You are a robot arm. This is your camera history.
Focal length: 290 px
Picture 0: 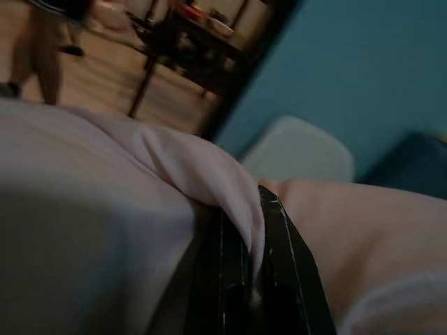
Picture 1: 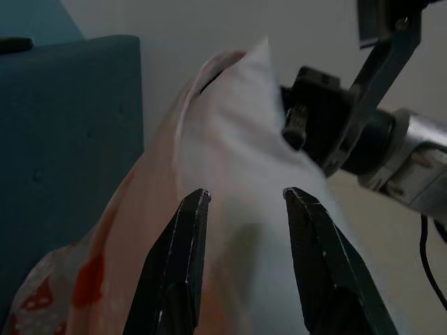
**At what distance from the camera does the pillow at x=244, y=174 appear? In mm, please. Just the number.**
132

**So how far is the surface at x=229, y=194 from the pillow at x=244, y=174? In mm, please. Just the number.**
13

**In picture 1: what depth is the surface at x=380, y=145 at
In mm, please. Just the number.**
211

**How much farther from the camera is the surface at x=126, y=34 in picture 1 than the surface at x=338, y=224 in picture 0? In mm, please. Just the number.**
831

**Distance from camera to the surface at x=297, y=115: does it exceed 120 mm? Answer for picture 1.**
Yes.

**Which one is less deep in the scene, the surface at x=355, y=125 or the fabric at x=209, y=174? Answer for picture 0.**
fabric at x=209, y=174

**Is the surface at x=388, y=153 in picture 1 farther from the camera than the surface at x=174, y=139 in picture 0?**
Yes.

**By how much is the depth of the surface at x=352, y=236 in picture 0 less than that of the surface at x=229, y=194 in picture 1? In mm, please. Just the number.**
33

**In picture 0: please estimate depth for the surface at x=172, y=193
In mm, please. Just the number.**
88

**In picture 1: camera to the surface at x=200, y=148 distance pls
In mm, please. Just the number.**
150

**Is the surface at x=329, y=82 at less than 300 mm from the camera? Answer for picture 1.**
Yes.

